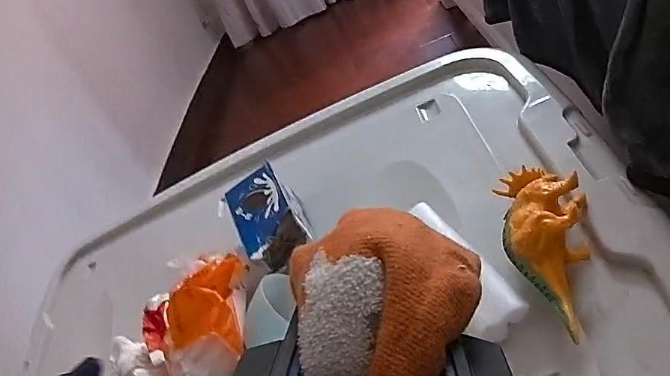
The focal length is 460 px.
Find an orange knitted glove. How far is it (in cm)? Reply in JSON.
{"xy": [383, 290], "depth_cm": 9.4}
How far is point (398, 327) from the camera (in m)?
0.09
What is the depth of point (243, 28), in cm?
205.4
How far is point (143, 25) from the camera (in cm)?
145.2
